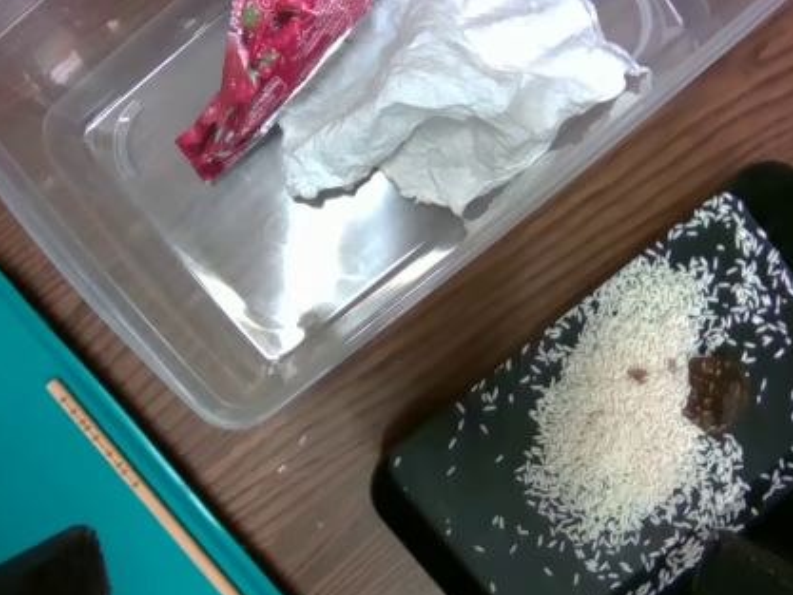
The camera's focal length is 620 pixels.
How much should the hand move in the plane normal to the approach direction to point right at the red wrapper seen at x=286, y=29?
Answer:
You'd move 53 mm left and 83 mm up.
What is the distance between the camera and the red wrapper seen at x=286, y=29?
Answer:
Close to 285 mm.
